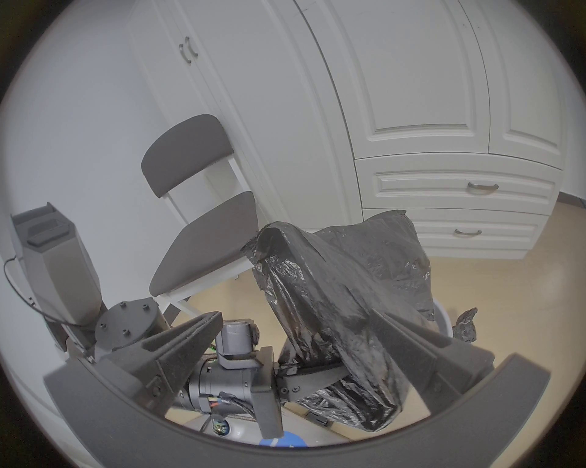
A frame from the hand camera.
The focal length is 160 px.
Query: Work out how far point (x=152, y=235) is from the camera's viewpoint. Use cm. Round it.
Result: 70
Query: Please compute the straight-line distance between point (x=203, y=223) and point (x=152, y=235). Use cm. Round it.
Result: 49
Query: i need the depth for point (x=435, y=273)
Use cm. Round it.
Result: 49
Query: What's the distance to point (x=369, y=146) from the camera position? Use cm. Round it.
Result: 38
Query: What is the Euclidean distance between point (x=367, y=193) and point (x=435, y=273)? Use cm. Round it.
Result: 44
